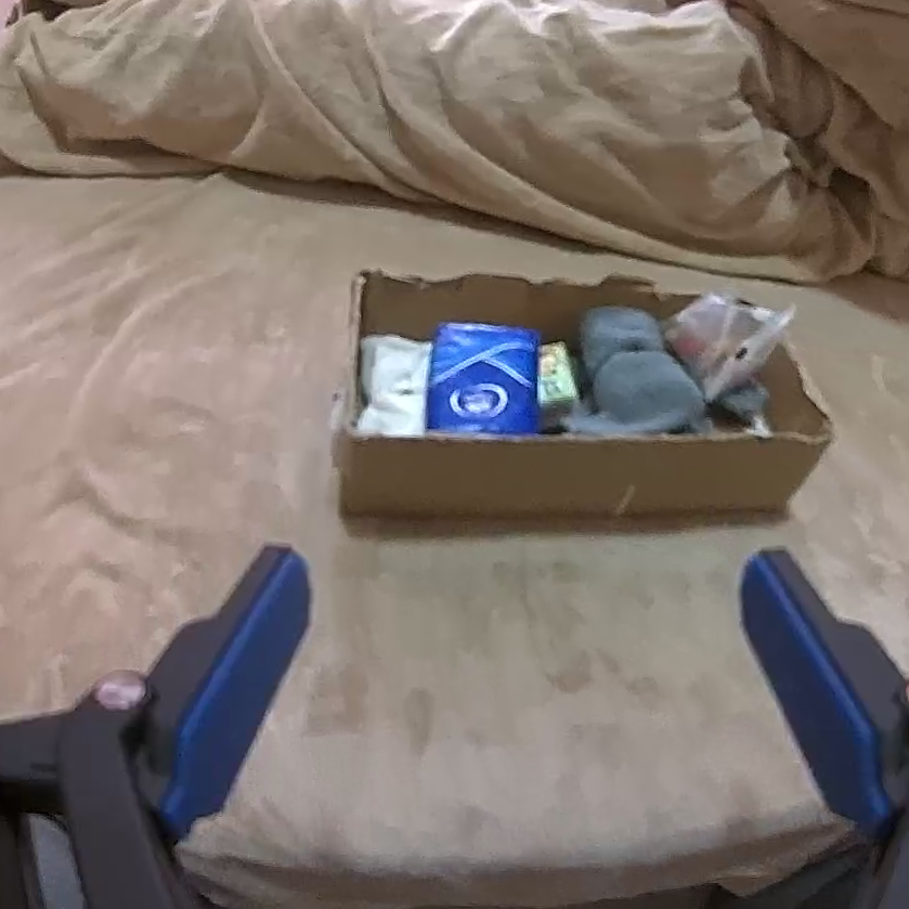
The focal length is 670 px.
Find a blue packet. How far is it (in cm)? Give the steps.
Pixel: (479, 364)
Edge pixels: (429, 378), (537, 379)
Apparent span = √((537 - 429)² + (379 - 378)²) = 108 px
Actual span ≈ 5.3 cm
Distance from the camera = focal length × actual span / apparent span = 670 × 5.3 / 108 = 32.9 cm
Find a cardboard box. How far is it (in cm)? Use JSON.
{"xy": [731, 471], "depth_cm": 32.8}
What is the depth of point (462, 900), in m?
0.266
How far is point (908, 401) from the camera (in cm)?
48.7
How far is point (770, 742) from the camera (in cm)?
27.8
